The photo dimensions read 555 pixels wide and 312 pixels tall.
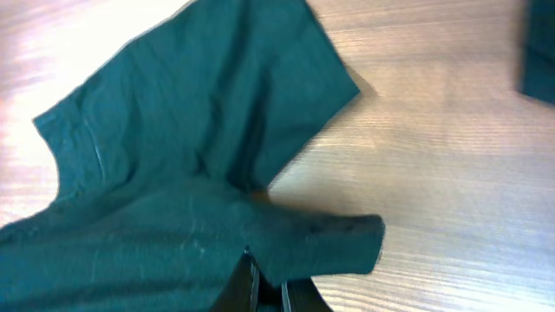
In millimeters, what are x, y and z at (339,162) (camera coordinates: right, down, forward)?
(78, 9, 342)

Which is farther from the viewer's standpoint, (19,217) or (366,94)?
(19,217)

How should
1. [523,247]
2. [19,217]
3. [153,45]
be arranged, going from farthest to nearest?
1. [19,217]
2. [153,45]
3. [523,247]

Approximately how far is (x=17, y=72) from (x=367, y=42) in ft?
2.259

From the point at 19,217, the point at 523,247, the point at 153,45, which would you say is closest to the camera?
the point at 523,247

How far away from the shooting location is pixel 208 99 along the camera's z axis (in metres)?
0.393

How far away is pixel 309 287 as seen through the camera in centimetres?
6.4

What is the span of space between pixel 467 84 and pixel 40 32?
756 mm

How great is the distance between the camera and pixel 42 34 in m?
0.564

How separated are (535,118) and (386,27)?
7.22 inches

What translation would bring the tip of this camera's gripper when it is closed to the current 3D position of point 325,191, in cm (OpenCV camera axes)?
(6.2, 0.9, 24.9)

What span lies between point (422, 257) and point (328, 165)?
0.143m

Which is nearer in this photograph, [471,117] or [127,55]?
[471,117]

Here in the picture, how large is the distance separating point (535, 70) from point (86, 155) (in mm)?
601

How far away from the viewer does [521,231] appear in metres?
0.276

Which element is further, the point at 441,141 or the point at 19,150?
the point at 19,150

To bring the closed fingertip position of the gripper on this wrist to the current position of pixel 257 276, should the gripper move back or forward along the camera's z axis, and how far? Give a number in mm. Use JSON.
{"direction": "back", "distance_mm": 25}

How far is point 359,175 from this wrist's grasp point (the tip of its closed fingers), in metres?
0.258

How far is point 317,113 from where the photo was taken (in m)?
0.354

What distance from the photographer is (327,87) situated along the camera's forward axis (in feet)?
1.156

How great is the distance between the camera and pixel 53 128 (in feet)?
1.593

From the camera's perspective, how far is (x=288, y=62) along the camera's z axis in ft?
1.225

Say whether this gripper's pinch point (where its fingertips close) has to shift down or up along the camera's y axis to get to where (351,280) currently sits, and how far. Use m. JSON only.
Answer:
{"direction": "down", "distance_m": 0.110}

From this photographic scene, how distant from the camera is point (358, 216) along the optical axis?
0.328 m

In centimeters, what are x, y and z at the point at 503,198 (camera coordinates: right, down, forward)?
(23.2, 4.5, 28.3)

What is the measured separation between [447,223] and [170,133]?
0.369m

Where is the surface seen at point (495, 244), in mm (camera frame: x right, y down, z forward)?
(223, 91, 281)
